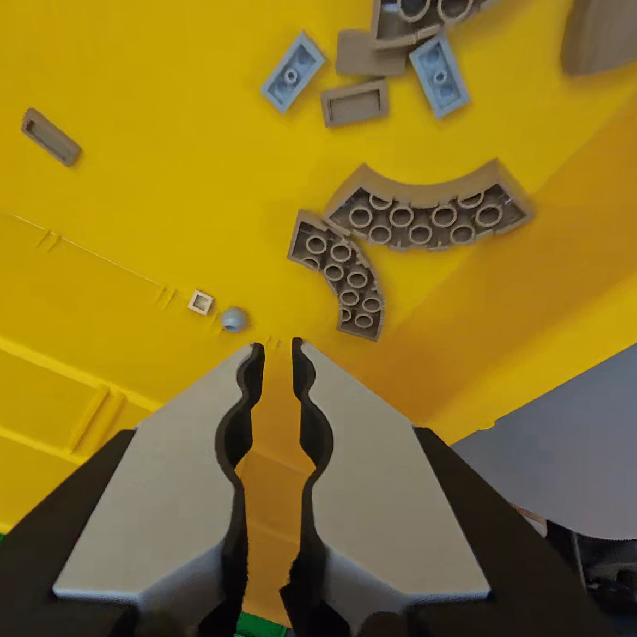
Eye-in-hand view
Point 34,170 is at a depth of 6 in.
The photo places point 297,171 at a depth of 5 in.
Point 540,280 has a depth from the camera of 4 in.
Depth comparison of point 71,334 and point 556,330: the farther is point 71,334.
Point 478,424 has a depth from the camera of 5 in.
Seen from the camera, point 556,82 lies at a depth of 5 in.
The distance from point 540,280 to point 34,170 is 6 in.
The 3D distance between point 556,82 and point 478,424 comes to 3 in.
